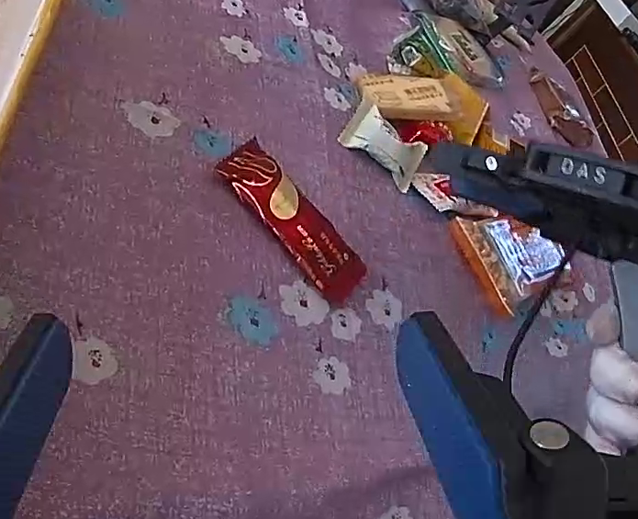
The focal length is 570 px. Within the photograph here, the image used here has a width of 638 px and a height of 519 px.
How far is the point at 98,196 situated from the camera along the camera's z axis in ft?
0.683

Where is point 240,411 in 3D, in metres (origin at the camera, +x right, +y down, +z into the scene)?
(-0.027, 0.056, 0.203)

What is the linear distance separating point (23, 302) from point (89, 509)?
7.1 centimetres

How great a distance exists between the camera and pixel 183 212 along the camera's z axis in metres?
0.232

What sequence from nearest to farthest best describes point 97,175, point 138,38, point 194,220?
point 97,175, point 194,220, point 138,38

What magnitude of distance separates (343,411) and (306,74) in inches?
8.25

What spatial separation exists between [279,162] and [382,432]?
0.466 feet

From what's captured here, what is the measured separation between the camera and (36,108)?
0.206 meters

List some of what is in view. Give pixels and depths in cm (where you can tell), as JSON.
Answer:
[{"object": "yellow-rimmed white tray", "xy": [41, 12]}, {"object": "long red snack bar", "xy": [294, 220], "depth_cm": 25.8}]

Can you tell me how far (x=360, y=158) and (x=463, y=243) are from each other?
84 millimetres

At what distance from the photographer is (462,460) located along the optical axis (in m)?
0.088

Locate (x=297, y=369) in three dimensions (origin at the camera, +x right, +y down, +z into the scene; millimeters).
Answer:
(-8, 45, 230)

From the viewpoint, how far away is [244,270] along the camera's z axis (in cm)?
23.8

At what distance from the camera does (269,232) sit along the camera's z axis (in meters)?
0.258

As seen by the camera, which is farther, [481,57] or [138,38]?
[481,57]

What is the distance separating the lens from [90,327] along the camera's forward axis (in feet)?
0.595

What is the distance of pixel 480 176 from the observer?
0.274 metres

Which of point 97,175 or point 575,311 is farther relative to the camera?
point 575,311
